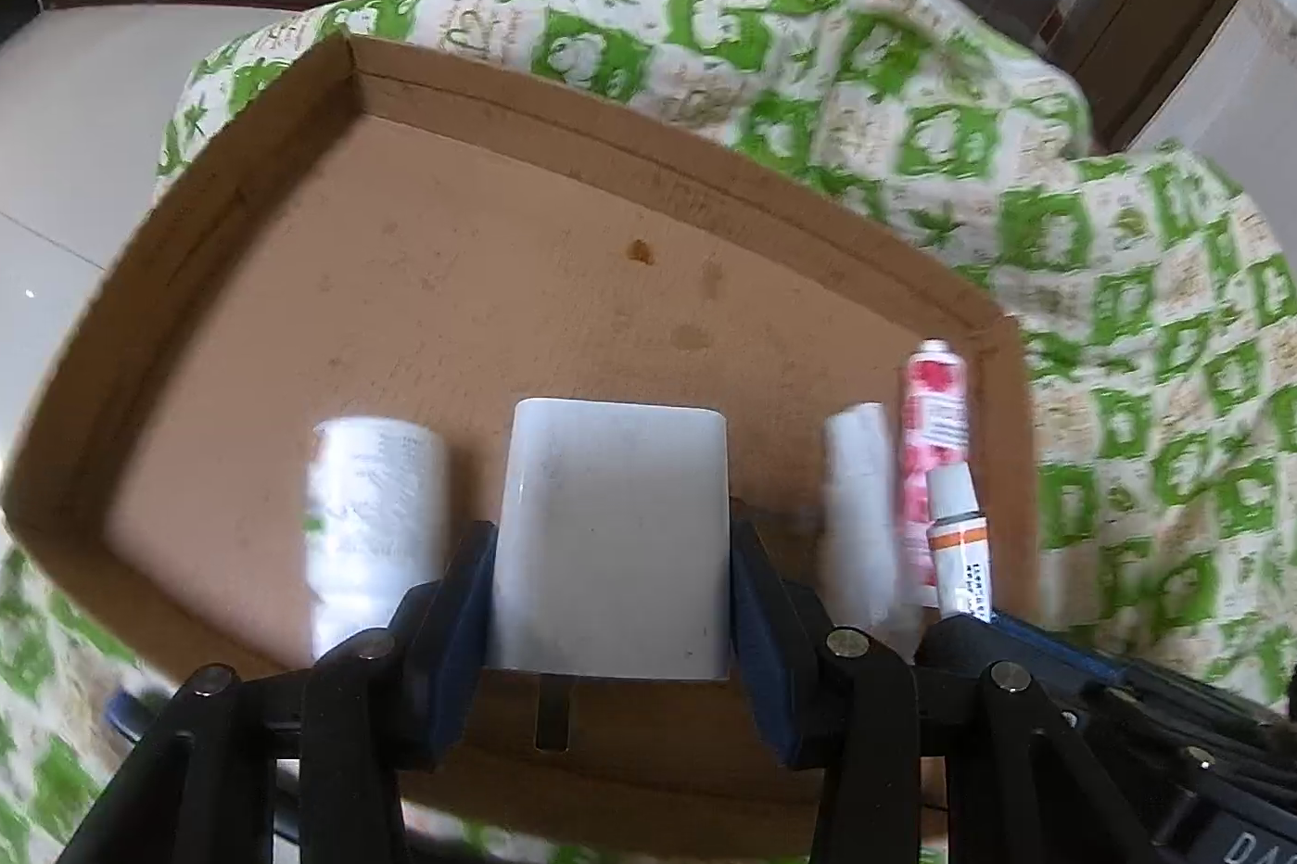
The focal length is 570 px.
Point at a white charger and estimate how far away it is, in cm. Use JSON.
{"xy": [615, 530], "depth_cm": 10.3}
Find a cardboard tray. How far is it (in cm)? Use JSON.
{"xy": [202, 298], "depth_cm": 15.0}
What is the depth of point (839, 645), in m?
0.07
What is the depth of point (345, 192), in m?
0.18
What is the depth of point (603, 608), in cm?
9.6
